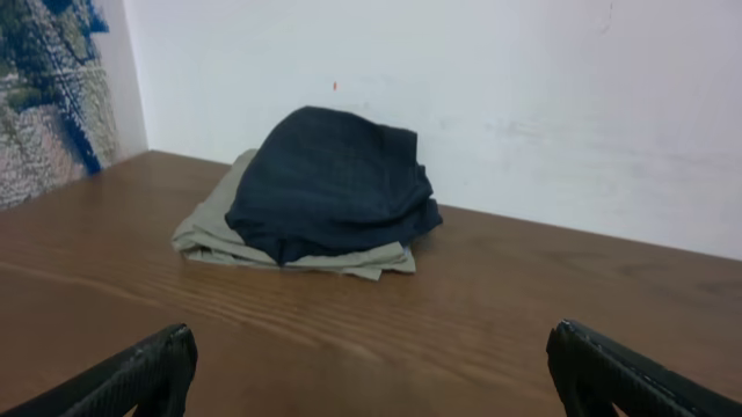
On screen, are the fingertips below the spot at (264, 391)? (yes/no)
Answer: no
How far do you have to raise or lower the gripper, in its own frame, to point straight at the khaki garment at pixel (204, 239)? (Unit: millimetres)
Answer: down: 141 mm
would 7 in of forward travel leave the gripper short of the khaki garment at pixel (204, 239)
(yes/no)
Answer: yes
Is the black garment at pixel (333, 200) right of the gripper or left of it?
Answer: left
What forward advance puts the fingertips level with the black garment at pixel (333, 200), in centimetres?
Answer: about 32.7 cm
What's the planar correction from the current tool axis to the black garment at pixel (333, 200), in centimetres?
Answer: left: 4.7 cm, down: 11.2 cm
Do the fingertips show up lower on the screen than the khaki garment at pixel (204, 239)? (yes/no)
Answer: yes
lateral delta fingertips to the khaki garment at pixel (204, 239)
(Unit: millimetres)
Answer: left: 188 mm
